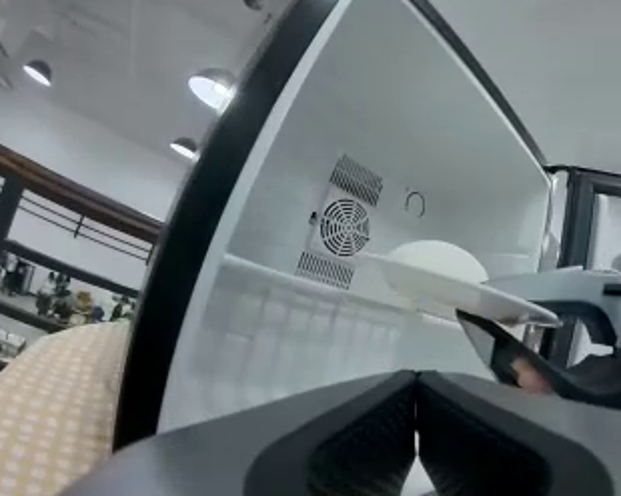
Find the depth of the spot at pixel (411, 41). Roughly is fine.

It's 23 centimetres away.

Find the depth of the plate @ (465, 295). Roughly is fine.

It's 15 centimetres away.

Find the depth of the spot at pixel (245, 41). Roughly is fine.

It's 269 centimetres away.

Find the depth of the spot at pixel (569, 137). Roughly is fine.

It's 259 centimetres away.

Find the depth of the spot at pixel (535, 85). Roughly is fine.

It's 219 centimetres away.

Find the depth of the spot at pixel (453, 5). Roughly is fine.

It's 161 centimetres away.

